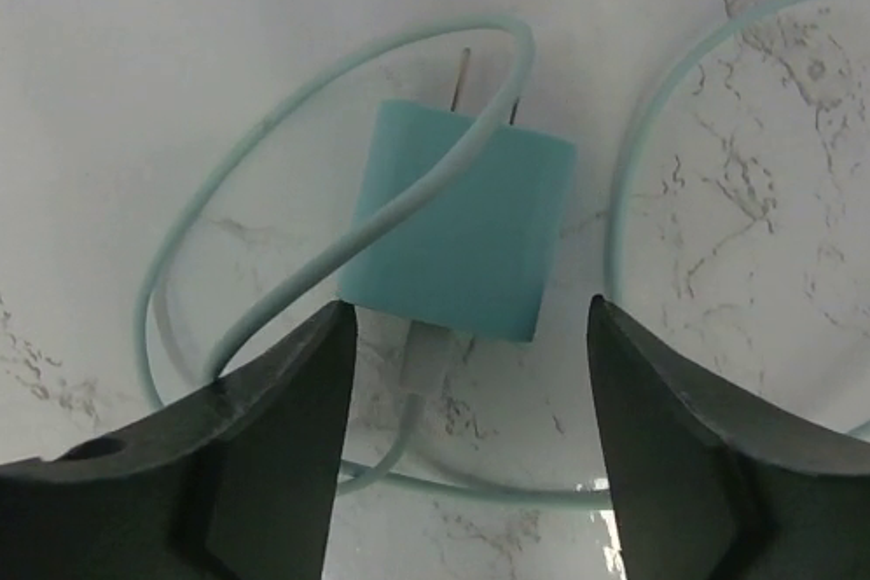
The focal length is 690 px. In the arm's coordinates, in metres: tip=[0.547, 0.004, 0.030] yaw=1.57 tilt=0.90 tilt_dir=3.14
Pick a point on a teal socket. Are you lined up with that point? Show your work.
Teal socket: at (465, 266)
Going straight down, the gripper lands at: (470, 318)
Offset right in the image: about 0.000 m
Offset up in the image: about 0.011 m
Image right, in the arm's axes = (cos(yaw), sin(yaw)) = (cos(1.57), sin(1.57)) = (0.001, 1.000)
Image up, in the arm's axes = (-sin(yaw), cos(yaw)) = (-1.000, 0.001)
Move = offset right * image right + offset up * image up = 0.000 * (0.001, 1.000) + 0.011 * (-1.000, 0.001) = (-0.011, 0.000) m
Goal = tip + move = (0.547, 0.004) + (-0.011, 0.000) = (0.536, 0.004) m
Distance to move = sqrt((-0.011)^2 + 0.000^2) = 0.011 m
Lined up (within 0.02 m)? 0.011 < 0.02, so yes
